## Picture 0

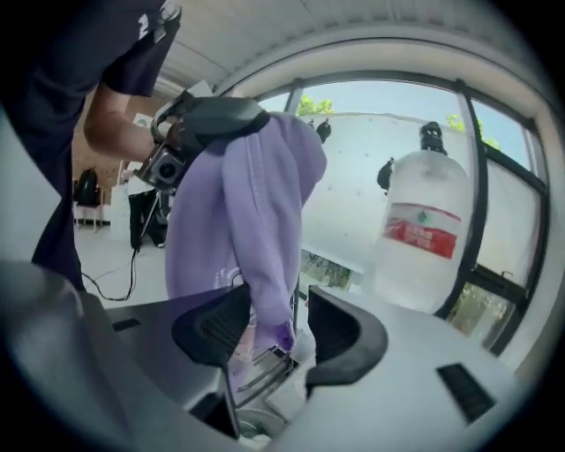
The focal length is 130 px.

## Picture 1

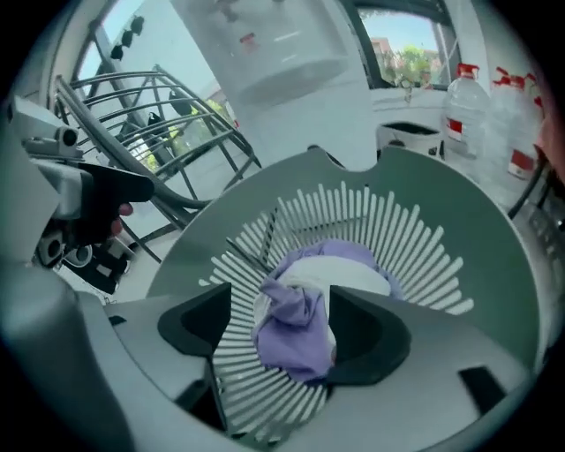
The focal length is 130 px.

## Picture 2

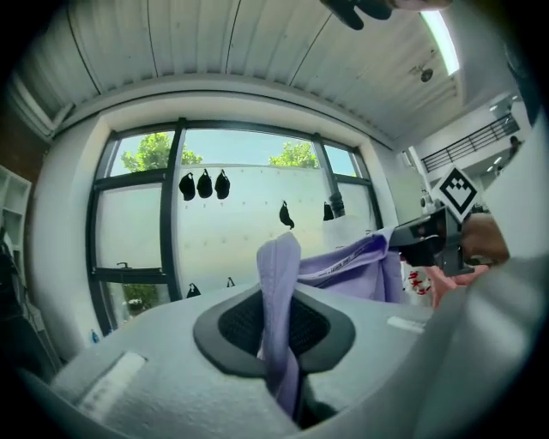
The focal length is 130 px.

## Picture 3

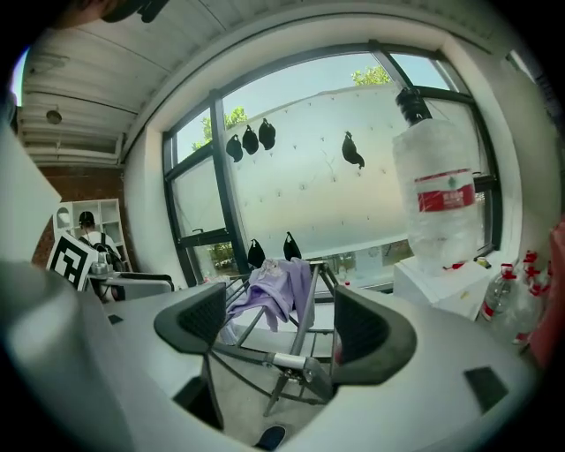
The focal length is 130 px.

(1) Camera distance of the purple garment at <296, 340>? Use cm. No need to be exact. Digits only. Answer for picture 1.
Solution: 16
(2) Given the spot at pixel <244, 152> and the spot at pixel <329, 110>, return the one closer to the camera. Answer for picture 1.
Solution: spot at pixel <329, 110>
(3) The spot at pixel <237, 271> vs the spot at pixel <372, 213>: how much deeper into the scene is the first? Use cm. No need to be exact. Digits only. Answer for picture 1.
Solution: 3
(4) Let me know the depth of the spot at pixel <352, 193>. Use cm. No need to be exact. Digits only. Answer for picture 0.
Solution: 88
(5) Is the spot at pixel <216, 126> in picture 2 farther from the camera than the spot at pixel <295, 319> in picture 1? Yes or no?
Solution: yes
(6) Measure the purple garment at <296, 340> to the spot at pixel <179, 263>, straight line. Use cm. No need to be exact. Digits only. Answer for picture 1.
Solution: 20
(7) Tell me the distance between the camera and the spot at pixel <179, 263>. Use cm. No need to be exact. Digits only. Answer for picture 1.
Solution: 15
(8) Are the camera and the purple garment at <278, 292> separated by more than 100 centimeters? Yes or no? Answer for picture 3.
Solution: no
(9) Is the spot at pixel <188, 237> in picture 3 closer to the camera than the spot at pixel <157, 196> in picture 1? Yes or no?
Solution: no
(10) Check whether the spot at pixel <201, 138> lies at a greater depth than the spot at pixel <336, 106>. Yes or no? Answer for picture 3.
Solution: yes
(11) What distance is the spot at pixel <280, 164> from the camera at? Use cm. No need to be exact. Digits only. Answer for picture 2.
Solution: 136
